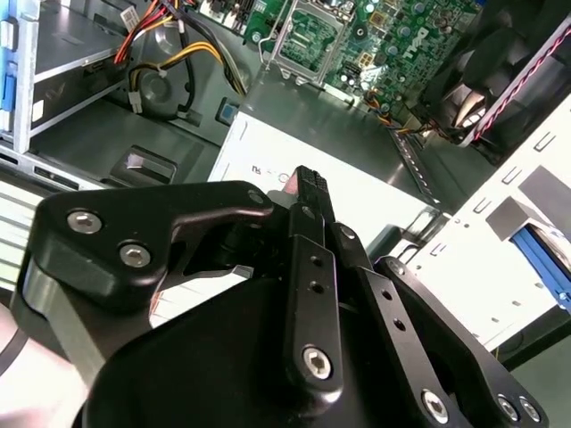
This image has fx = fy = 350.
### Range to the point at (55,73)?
Its depth is about 214 mm.

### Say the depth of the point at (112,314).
70 mm, roughly.

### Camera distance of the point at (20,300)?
78 mm from the camera.

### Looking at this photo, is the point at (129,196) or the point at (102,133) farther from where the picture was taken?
That would be the point at (102,133).

